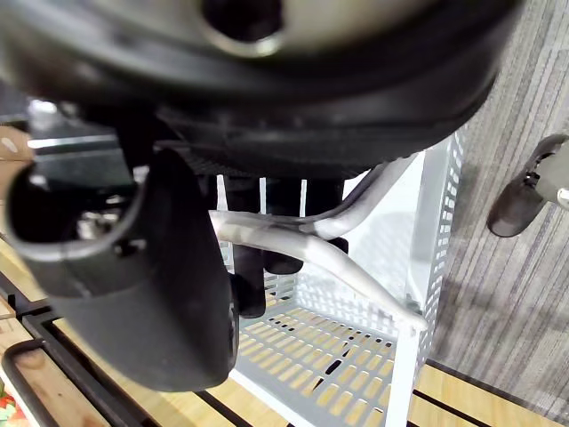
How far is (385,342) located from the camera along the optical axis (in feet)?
0.997

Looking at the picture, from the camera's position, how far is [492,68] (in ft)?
0.173

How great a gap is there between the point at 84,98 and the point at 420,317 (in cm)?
17.0

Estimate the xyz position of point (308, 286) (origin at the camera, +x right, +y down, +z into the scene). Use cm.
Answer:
(2.7, 10.5, 40.2)

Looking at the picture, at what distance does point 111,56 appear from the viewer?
37 mm

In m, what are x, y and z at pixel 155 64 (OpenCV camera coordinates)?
(-0.019, -0.022, 0.038)

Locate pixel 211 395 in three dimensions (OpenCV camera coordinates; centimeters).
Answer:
(-12.1, 27.6, 41.3)

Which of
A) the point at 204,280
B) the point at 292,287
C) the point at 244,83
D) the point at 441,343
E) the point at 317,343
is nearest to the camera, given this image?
the point at 244,83

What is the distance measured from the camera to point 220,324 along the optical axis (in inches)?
2.84

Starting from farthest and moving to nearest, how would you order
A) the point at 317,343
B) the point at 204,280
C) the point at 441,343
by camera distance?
the point at 441,343 → the point at 317,343 → the point at 204,280

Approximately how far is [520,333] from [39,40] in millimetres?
804

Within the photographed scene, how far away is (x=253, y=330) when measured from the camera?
32.2 cm

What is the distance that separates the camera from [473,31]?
43 millimetres

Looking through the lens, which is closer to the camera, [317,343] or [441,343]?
[317,343]

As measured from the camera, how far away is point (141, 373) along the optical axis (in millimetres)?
65

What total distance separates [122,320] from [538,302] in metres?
0.775

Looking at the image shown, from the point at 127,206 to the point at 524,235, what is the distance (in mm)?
720

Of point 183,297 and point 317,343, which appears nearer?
point 183,297

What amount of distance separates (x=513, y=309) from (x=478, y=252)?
5.62 inches

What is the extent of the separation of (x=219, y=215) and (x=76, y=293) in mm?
53

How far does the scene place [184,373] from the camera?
0.069 meters

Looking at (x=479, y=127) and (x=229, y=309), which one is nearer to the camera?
(x=229, y=309)

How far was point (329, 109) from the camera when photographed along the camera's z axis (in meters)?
0.046
